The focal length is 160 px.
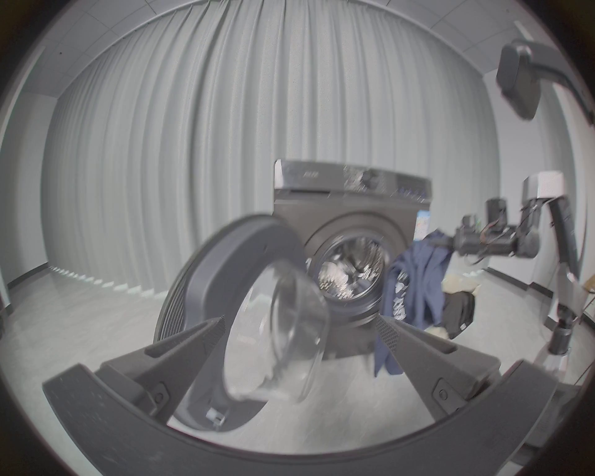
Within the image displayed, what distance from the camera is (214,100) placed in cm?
76.2

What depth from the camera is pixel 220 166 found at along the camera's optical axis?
2.922ft

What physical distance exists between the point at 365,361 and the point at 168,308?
2.873 ft

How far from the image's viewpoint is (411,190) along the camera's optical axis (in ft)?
1.570

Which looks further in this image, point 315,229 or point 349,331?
point 349,331

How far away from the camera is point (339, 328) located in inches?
23.62

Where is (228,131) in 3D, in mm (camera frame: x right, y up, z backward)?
(-417, 655, -837)

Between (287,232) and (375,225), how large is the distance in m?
0.354

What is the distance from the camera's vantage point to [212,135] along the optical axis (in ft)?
2.719

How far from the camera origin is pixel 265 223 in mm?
242

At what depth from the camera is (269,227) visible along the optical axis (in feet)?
0.819

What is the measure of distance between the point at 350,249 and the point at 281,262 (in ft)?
2.062

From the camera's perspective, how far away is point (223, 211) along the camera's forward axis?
95.8 cm

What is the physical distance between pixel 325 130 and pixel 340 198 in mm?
724

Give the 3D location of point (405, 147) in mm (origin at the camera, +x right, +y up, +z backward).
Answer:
(824, 688, -974)

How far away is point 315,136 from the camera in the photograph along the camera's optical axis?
921mm

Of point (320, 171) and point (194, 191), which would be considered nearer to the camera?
point (320, 171)

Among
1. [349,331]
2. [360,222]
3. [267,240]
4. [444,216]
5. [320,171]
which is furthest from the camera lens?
[444,216]

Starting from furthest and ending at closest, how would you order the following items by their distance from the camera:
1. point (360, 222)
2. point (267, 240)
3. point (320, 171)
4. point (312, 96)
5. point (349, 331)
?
point (312, 96), point (349, 331), point (360, 222), point (320, 171), point (267, 240)

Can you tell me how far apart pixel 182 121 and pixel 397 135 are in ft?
4.946

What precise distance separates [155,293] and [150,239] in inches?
17.11

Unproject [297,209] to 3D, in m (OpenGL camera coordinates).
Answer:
(0.004, 0.088, -0.484)

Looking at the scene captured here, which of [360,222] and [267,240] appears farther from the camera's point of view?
[360,222]
